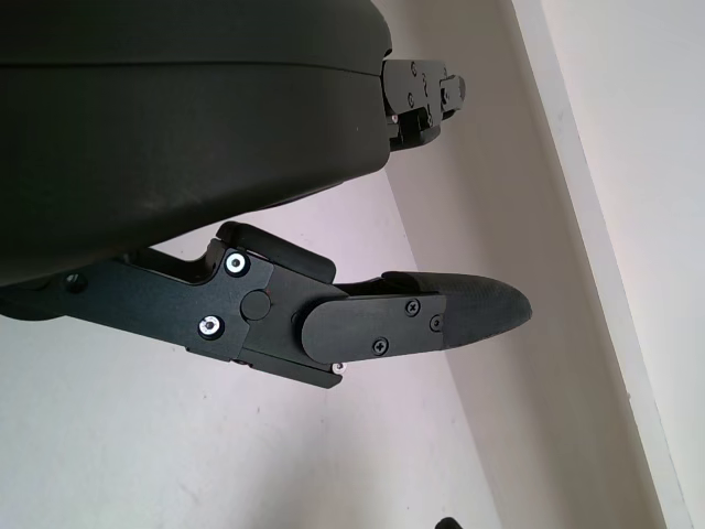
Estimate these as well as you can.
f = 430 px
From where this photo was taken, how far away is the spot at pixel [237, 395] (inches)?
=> 8.6
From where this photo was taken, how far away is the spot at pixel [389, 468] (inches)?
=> 12.8
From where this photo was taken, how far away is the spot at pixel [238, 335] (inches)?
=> 3.1
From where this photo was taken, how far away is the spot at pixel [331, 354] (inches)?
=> 3.4
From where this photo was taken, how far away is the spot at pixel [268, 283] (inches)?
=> 3.1
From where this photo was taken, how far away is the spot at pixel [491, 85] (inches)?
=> 17.0
